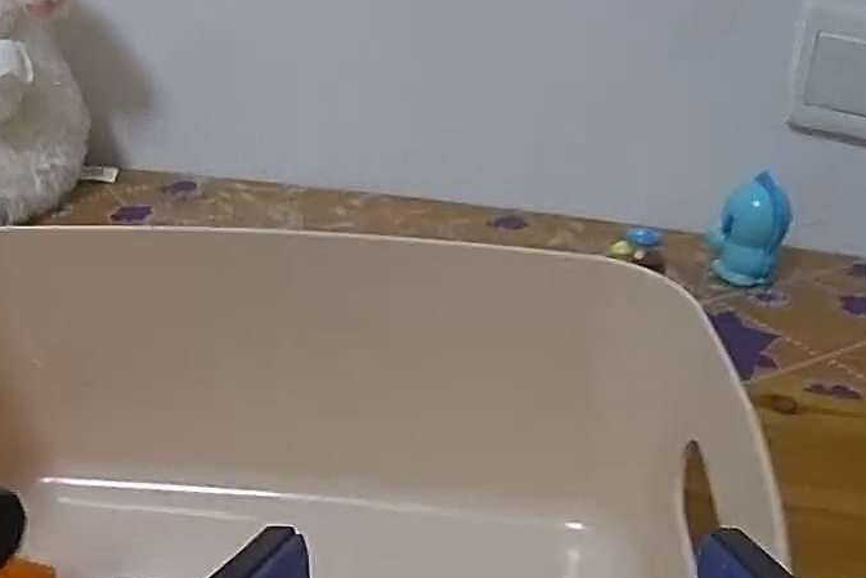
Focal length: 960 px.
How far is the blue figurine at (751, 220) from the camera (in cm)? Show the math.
True size ≈ 7.5 cm
Edges: (730, 283), (768, 173)
Apparent size = √((768 − 730)² + (283 − 173)²) = 116 px
Depth = focal length × true size ÷ apparent size = 960 × 7.5 ÷ 116 = 62.1 cm
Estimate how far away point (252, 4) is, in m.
0.64
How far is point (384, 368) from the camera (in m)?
0.36
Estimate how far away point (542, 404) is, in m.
0.37
